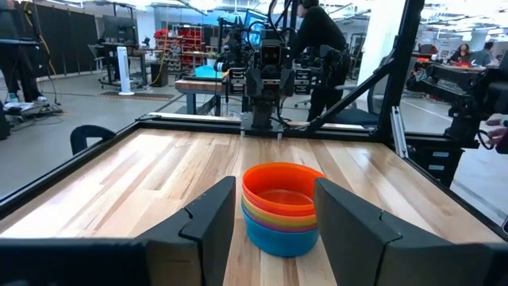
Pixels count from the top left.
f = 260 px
**How should the jaws travel relative to themselves to get to the bowl at [284, 245] (cm)?**
right by 2.4 cm, then down by 16.2 cm, then forward by 15.2 cm

